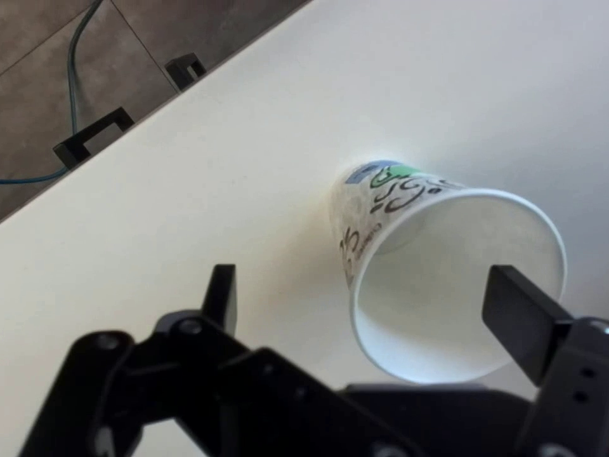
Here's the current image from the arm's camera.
Q: Farther one, the point at (588, 167) or the cup near (363, 218)?
A: For the point at (588, 167) versus the cup near (363, 218), the deeper object is the point at (588, 167).
Q: From the camera's point of view, is the point at (70, 366) or the point at (61, 37) farther away?
A: Comparing the point at (61, 37) with the point at (70, 366), the object at greater depth is the point at (61, 37).
Q: How far away from the viewer does the point at (48, 411) sit (cm)?
A: In camera coordinates, the point at (48, 411) has a depth of 8.3 centimeters.
Q: Need depth of the point at (443, 73) from the camera. Report lengths in cm.
A: Along the camera's viewing axis, the point at (443, 73) is 27.3 centimeters out.
